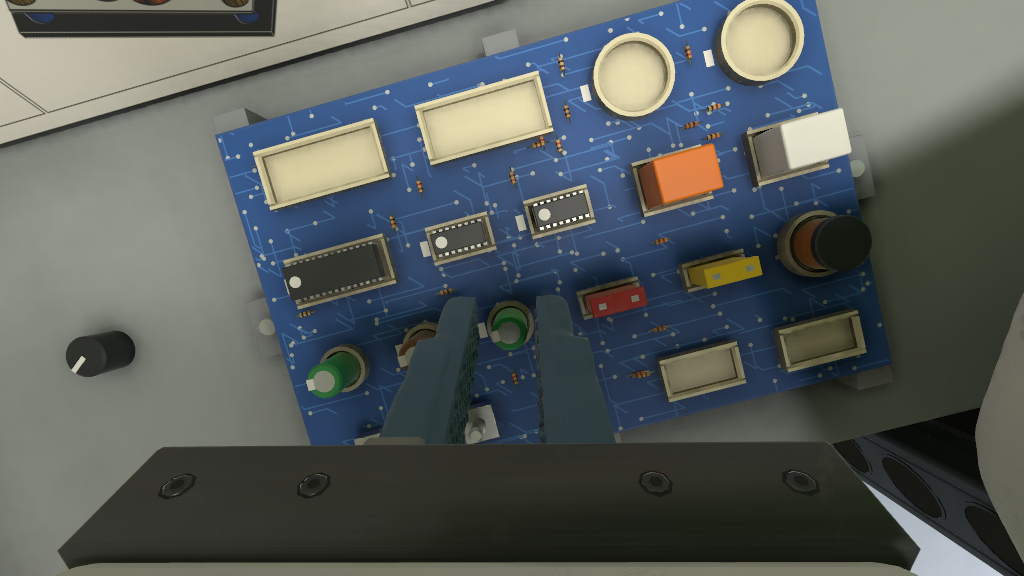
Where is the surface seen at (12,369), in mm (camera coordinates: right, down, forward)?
(-235, 38, 217)

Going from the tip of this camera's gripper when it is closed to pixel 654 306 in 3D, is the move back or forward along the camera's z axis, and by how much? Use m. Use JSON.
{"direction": "forward", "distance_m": 0.023}

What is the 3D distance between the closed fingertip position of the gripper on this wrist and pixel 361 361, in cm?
6.5

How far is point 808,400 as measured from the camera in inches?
8.26

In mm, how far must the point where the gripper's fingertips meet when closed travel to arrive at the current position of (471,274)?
32

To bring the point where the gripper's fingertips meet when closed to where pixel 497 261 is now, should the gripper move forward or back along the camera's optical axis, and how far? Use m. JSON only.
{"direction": "forward", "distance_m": 0.023}

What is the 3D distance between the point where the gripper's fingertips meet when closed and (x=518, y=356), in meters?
0.031

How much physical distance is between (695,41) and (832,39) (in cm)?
7.0

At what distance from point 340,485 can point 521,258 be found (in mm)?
128

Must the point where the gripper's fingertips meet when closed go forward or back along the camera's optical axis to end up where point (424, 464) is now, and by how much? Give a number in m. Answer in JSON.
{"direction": "back", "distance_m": 0.092}

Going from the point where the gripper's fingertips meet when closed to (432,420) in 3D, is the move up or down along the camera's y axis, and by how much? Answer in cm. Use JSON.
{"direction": "down", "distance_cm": 1.7}

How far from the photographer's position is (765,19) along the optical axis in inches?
6.88

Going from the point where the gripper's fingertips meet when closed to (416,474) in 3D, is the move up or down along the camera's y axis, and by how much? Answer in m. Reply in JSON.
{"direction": "down", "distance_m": 0.017}

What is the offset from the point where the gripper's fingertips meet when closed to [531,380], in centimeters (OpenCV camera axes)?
(1.0, 2.6, 2.6)

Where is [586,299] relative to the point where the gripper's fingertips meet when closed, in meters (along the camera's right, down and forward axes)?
(0.031, -0.007, 0.017)

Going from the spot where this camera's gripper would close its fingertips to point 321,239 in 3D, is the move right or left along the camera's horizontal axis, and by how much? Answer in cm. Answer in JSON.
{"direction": "left", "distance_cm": 7.6}

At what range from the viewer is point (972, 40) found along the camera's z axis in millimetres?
196

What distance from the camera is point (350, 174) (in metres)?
0.183

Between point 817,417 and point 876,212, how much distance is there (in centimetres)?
9.5

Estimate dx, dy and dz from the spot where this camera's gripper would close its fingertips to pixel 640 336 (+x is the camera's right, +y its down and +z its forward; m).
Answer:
(0.054, 0.008, 0.024)
